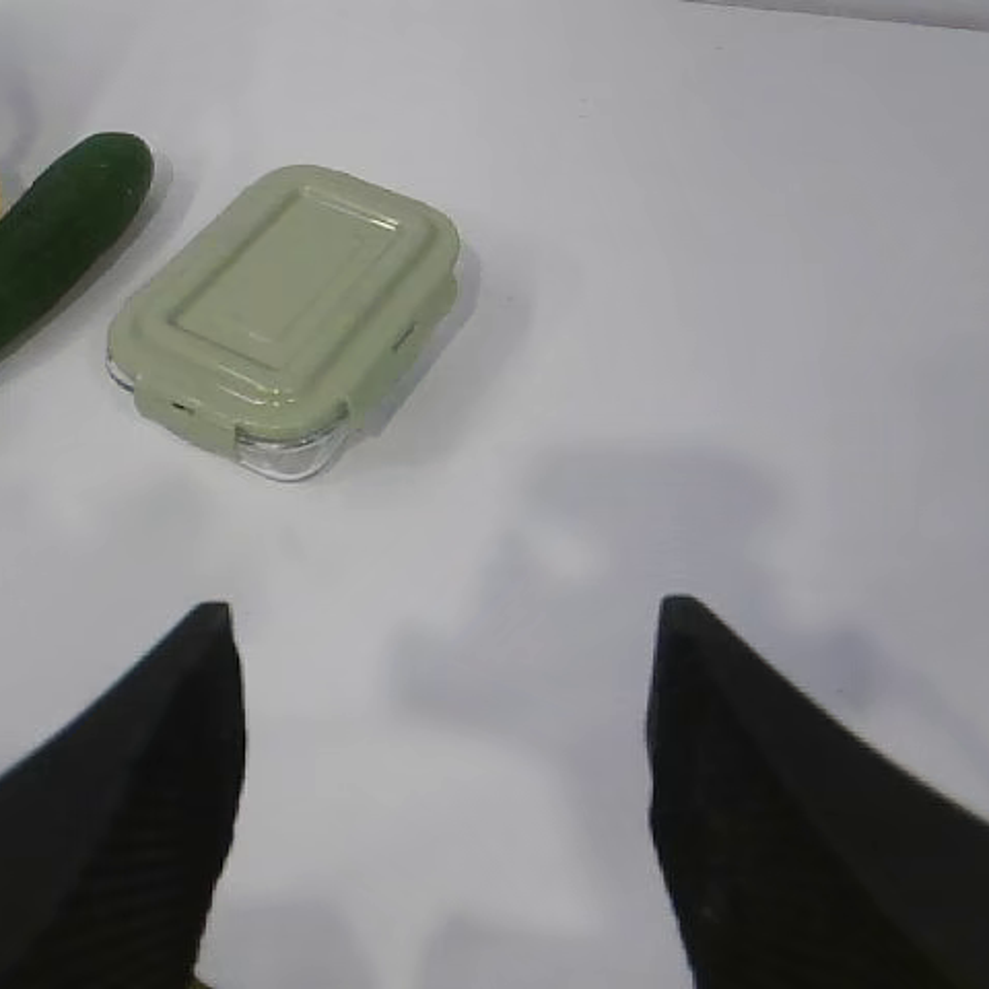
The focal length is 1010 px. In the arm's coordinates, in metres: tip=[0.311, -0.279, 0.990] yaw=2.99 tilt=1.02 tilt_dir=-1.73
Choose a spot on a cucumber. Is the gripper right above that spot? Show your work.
Cucumber: at (79, 207)
Spot straight below the gripper: (420, 960)
Gap right in the image: about -0.156 m
Gap up in the image: about 0.311 m
Image right, in the arm's axes = (cos(yaw), sin(yaw)) = (cos(2.99), sin(2.99)) = (-0.989, 0.151)
Image up, in the arm's axes = (-sin(yaw), cos(yaw)) = (-0.151, -0.989)
Move = gap right * image right + gap up * image up = -0.156 * (-0.989, 0.151) + 0.311 * (-0.151, -0.989) = (0.107, -0.331) m
Target = tip + move = (0.311, -0.279) + (0.107, -0.331) = (0.418, -0.610) m
Length of the move = sqrt(0.107^2 + (-0.331)^2) = 0.348 m
Lined up (within 0.02 m)? 0.348 >= 0.02, so no
